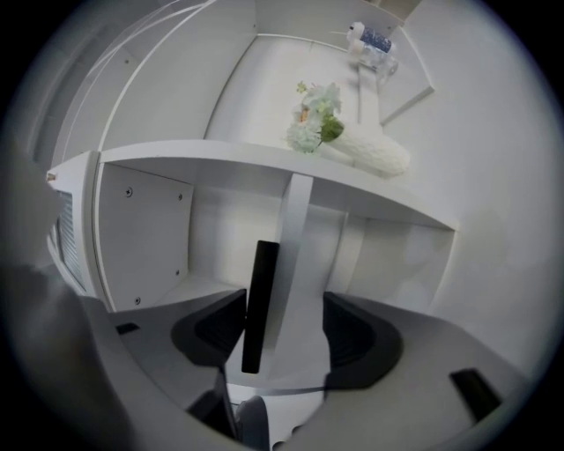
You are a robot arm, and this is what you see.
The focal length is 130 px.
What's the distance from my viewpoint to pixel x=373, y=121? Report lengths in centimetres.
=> 30.2cm.
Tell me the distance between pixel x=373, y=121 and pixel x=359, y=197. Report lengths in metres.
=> Roughly 0.402m.
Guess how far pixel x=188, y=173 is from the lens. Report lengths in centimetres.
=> Estimated at 15.1cm.
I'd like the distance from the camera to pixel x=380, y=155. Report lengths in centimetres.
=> Its depth is about 21.0cm.
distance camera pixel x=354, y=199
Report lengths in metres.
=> It's roughly 0.135m from the lens.
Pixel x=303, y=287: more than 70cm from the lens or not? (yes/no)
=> No.
